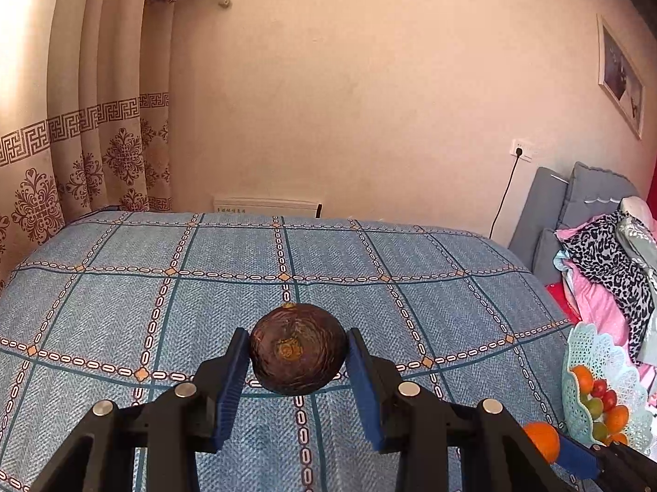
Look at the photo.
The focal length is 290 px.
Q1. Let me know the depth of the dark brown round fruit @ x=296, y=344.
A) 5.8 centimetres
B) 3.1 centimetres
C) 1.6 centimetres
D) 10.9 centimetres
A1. D

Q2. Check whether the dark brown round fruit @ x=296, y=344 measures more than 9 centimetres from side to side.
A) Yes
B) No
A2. B

